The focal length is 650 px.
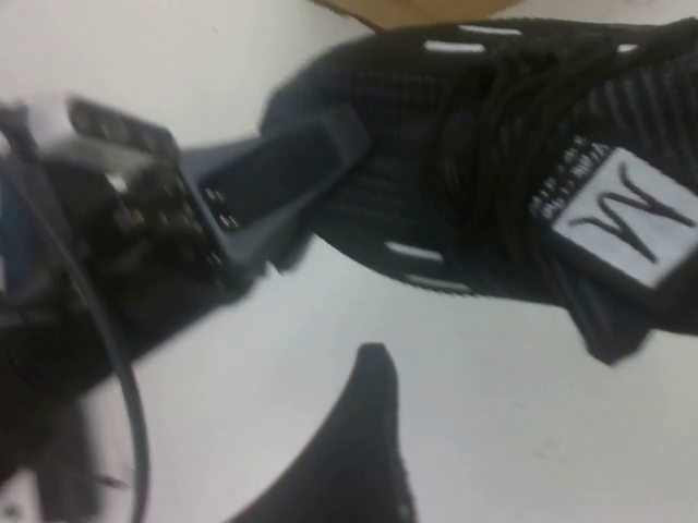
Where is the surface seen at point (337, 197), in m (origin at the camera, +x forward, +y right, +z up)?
(0.270, -0.001, 0.029)

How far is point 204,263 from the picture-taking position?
0.852 feet

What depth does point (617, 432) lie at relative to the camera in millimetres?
383

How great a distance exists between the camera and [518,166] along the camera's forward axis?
0.195 metres

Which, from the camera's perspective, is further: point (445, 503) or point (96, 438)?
point (96, 438)

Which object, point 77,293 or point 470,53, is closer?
point 470,53

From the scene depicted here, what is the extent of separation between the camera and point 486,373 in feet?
1.442

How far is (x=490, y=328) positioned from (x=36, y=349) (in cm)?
27.7

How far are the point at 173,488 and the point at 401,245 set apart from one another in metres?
0.520

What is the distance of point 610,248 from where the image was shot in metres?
0.168

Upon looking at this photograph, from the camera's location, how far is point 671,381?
36.5 cm

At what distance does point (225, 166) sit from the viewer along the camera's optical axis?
0.262 m

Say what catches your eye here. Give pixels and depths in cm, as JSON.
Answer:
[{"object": "shoe", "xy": [524, 141], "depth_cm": 19.5}, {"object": "white tongue label", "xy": [630, 221], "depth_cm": 16.5}]

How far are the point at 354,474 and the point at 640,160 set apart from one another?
0.129 metres

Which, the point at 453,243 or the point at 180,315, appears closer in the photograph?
the point at 453,243

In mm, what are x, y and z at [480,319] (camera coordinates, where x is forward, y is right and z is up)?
(444, 95, -35)

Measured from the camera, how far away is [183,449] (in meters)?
0.665

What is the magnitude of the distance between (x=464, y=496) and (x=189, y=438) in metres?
0.315
